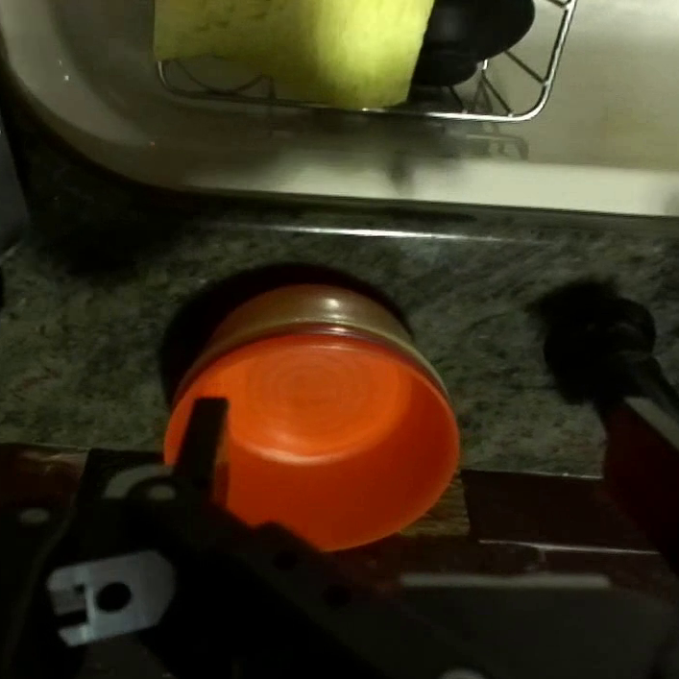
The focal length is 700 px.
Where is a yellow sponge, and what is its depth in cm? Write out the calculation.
Location: (335, 46)
Edges: (156, 53), (417, 53)
Size in pixels = 417 - 156 = 261 px
Physical size ≈ 11.3 cm
Distance from the camera = focal length * physical size / size in pixels = 700 * 11.3 / 261 = 30.3 cm
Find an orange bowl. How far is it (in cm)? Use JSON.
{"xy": [343, 438], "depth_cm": 34.6}
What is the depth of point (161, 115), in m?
0.315
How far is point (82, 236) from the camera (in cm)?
30.0
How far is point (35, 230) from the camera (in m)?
0.298
